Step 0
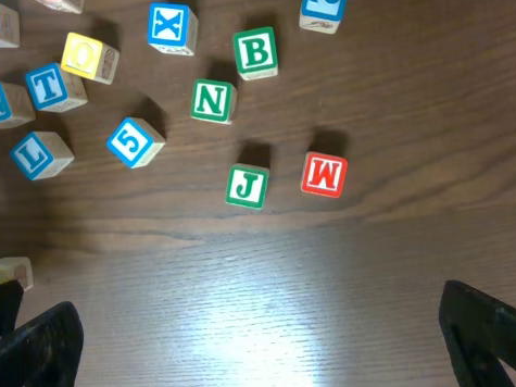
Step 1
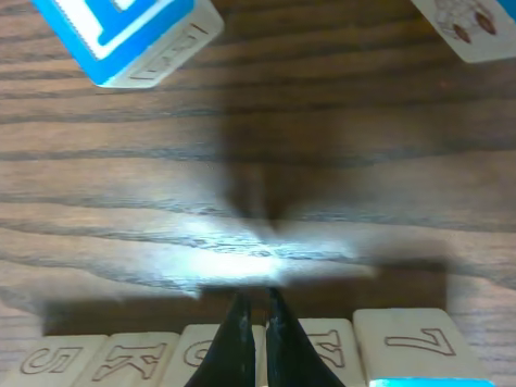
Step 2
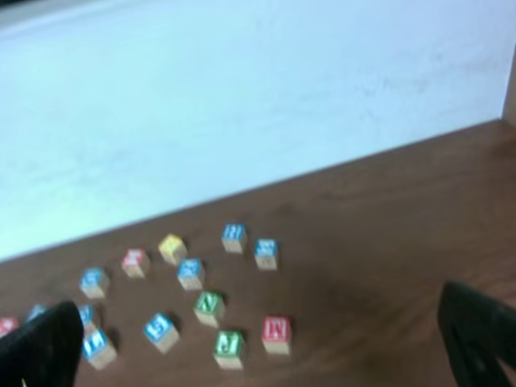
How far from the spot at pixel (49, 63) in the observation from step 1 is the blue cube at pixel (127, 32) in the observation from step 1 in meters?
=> ~0.051 m
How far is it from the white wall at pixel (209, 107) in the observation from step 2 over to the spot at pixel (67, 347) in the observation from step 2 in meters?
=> ~0.516 m
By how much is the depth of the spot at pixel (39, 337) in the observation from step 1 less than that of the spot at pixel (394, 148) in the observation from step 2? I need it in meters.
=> 0.569 m
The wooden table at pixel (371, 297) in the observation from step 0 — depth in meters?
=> ~0.312 m
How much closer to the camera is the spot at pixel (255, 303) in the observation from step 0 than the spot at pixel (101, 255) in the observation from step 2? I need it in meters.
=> 0.293 m
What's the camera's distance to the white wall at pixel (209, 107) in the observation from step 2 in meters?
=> ~0.570 m
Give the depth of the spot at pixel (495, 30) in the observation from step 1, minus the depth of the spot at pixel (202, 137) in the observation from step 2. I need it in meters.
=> -0.525 m
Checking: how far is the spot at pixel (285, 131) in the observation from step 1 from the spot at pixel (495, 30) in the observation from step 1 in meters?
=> ~0.055 m
